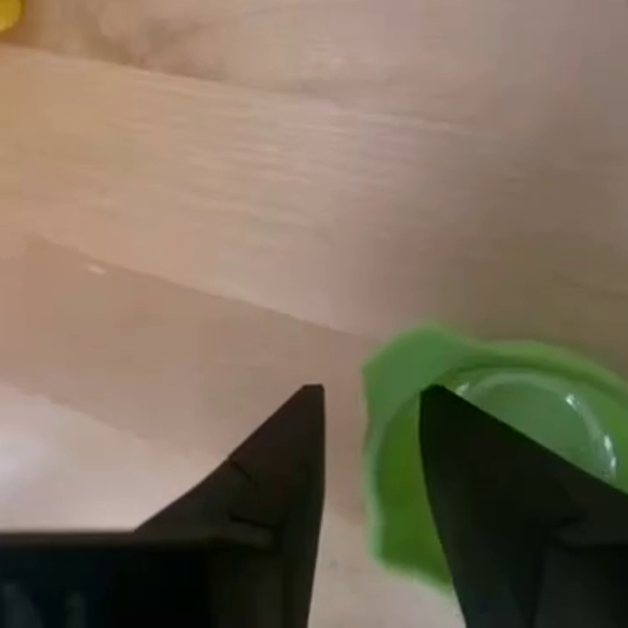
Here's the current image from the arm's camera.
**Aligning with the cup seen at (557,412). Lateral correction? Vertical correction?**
Translate 33 mm right and 1 mm down.

